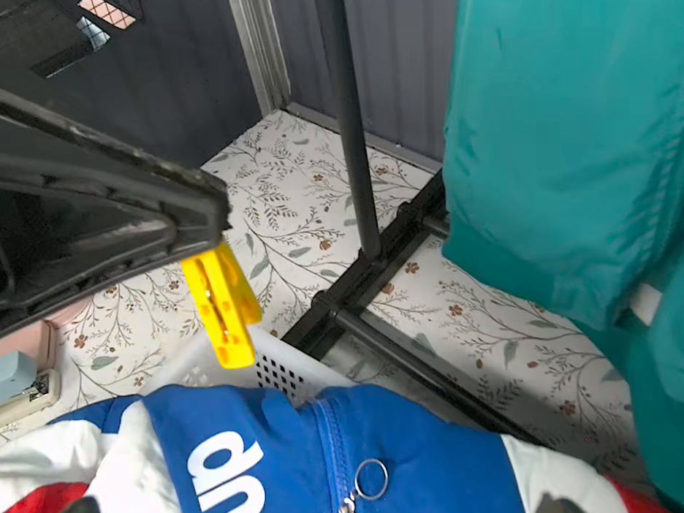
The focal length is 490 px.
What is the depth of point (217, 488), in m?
0.287
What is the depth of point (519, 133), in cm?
29.9
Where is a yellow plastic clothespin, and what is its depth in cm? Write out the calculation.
Pixel: (225, 298)
Edge pixels: (203, 252), (253, 363)
Span in pixels = sqrt((253 - 203)**2 + (363 - 252)**2) = 122 px
Physical span ~ 4.0 cm
Depth = focal length * physical span / span in pixels = 490 * 4.0 / 122 = 16.1 cm
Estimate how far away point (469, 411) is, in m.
0.442
